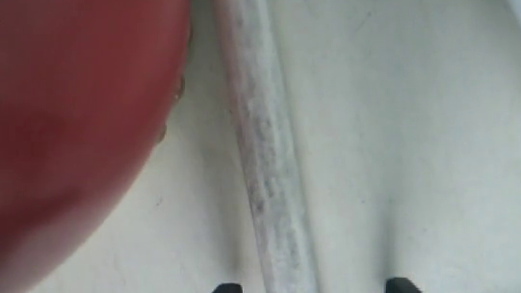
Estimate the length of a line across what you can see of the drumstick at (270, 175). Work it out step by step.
Actual span: about 1.4 cm
Edges: (245, 180), (299, 171)
Span in pixels = sqrt((299 - 245)^2 + (180 - 171)^2) = 55 px
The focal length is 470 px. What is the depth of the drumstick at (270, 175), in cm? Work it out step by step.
Distance = focal length * actual span / span in pixels = 470 * 1.4 / 55 = 12.0 cm
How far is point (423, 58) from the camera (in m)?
0.120
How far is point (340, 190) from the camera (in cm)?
12.7
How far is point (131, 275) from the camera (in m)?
0.135
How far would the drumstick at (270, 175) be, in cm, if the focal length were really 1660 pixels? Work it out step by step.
Distance = focal length * actual span / span in pixels = 1660 * 1.4 / 55 = 42.3 cm
